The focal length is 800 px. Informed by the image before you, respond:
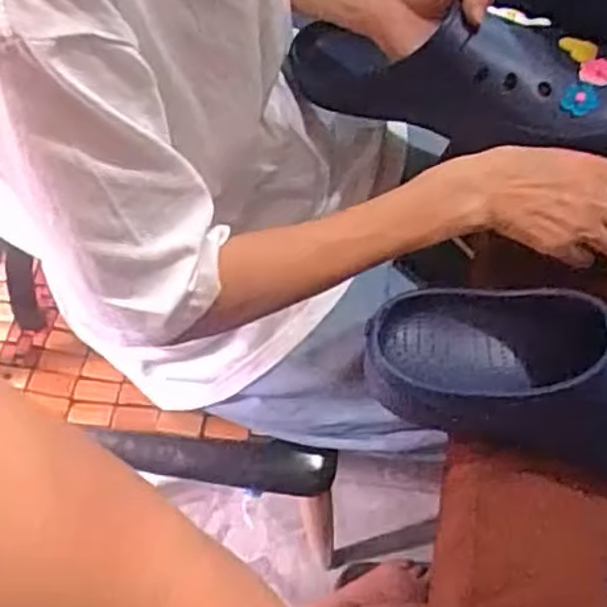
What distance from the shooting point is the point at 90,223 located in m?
0.447

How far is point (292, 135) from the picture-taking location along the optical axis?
0.692 metres

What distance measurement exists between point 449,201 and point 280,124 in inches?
8.64

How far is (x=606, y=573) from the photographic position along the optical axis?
467mm

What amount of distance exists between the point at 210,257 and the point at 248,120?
0.143 metres

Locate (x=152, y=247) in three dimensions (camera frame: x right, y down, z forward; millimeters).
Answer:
(-89, -33, 474)

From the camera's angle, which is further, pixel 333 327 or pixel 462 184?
pixel 333 327

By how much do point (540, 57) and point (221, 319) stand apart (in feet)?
1.023

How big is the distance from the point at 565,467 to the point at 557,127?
245 millimetres

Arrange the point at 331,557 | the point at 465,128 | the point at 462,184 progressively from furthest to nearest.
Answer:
the point at 331,557 → the point at 465,128 → the point at 462,184

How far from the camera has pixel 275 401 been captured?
692 mm

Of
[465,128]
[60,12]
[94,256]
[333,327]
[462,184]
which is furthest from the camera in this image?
[333,327]

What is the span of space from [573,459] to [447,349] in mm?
104

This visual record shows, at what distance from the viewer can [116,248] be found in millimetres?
461

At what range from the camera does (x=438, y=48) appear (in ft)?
1.956

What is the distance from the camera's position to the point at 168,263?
1.578ft

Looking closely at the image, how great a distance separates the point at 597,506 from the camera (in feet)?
1.582

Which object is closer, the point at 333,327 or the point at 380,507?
the point at 333,327

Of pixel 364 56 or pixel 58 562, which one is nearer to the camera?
pixel 58 562

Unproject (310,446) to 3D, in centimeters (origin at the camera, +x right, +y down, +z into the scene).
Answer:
(0.7, 12.9, 72.5)

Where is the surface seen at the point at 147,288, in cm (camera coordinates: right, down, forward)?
(-9.4, -0.9, 48.5)

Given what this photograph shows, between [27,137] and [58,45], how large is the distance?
0.053m

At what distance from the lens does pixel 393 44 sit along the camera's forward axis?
614 mm
